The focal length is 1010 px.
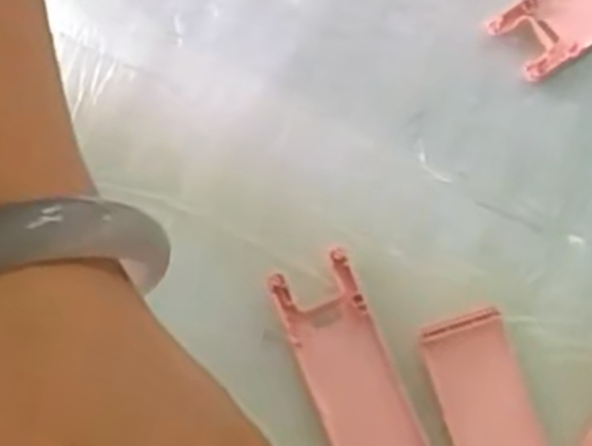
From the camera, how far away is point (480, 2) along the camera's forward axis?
49.0 cm

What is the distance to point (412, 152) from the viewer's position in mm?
478

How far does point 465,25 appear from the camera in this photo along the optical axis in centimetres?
49.1

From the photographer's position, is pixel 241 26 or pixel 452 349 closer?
pixel 452 349

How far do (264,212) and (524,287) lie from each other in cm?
12.5

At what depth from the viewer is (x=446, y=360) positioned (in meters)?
0.45

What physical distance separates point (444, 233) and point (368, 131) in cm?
6.2

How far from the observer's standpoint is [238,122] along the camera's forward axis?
0.49 m

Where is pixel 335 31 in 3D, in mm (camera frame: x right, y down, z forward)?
(20, -95, 493)

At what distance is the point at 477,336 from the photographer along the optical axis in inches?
17.65

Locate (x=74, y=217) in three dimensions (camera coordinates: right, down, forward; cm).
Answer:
(-5.2, -0.2, 24.1)

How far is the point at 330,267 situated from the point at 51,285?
0.789 ft

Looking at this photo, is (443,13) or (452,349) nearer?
(452,349)

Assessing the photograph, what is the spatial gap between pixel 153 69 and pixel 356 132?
0.10 meters

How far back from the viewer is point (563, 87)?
482mm

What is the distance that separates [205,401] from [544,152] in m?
0.28

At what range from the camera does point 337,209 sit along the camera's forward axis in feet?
1.55

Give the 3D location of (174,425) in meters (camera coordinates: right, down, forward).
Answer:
(-0.026, 0.043, 0.224)

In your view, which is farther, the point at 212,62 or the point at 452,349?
the point at 212,62

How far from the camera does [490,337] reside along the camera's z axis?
1.471 ft

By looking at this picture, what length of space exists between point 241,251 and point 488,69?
0.491 ft
